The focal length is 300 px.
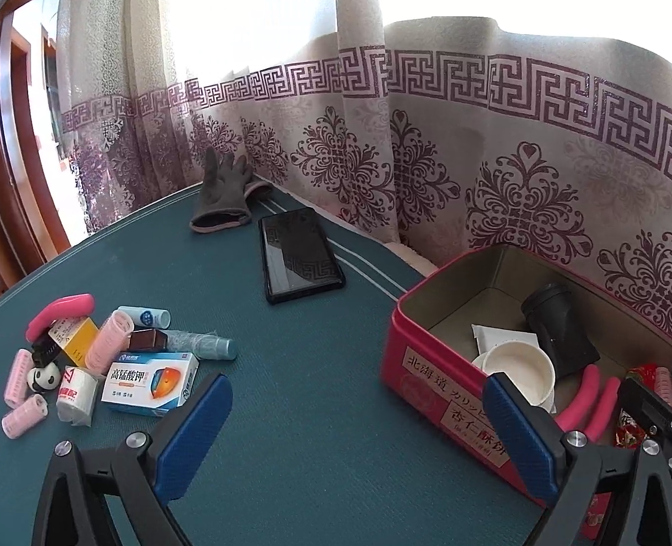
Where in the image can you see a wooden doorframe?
(12, 137)

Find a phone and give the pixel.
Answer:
[301, 255]

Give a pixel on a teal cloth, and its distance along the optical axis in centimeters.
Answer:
[303, 384], 21.6 centimeters

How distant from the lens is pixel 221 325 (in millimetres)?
267

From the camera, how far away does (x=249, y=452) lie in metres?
0.173

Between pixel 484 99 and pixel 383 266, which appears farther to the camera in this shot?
pixel 383 266

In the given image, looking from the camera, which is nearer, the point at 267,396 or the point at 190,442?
the point at 190,442

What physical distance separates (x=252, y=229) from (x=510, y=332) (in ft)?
1.084

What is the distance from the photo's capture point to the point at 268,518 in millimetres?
137

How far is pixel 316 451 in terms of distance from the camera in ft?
0.568

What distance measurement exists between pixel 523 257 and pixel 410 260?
0.391 ft

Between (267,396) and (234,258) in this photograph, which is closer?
(267,396)

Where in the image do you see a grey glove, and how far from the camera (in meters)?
[222, 196], 0.428 meters

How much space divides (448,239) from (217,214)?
30.8cm

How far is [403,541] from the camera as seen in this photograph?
119mm

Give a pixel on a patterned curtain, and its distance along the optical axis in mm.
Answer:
(451, 137), 256 mm

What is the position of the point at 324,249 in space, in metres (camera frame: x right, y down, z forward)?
(-0.012, -0.026, 0.334)

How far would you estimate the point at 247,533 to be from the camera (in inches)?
5.01

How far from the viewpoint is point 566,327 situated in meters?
0.187

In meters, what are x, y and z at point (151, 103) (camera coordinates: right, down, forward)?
(-0.385, -0.350, 0.471)

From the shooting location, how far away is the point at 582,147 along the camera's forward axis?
157mm

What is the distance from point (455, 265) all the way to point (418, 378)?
0.329 ft
